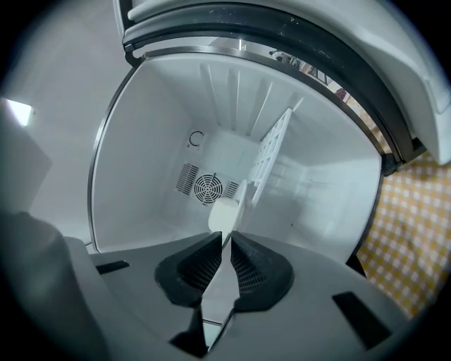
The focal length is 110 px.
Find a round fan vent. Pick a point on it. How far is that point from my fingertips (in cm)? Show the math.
Where the fingertips would meet: at (219, 230), depth ~ 10.7 cm
Round fan vent: at (208, 188), depth ~ 29.2 cm
Forward = object depth - fingertip depth = 29.2 - 10.7 = 18.5 cm
Right of the fingertips ~ -4.1 cm
Down from the fingertips ~ -2.9 cm
Total distance = sqrt(forward**2 + right**2 + down**2) = sqrt(18.5**2 + (-4.1)**2 + (-2.9)**2) = 19.2 cm
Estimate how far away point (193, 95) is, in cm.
16.5
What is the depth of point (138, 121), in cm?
14.5
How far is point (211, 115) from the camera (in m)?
0.224
